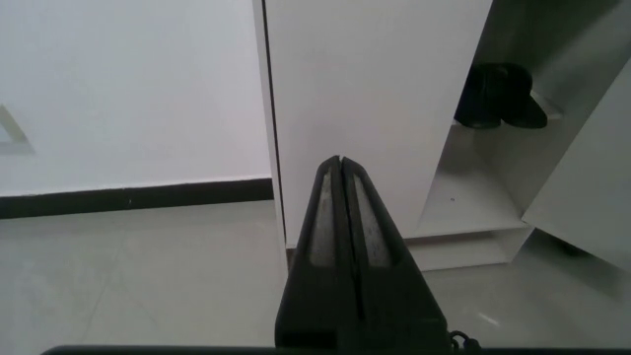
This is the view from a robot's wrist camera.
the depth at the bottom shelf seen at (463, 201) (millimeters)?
Approx. 613 mm
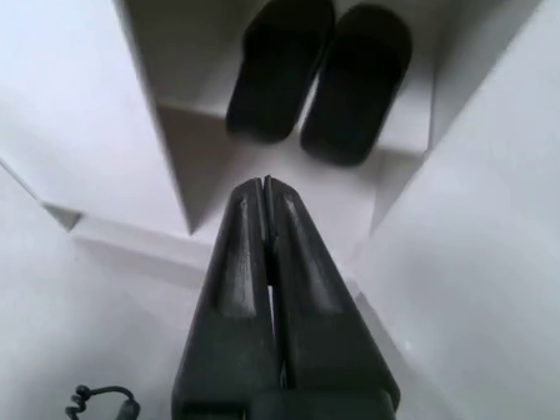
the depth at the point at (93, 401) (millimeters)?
Approx. 593 mm
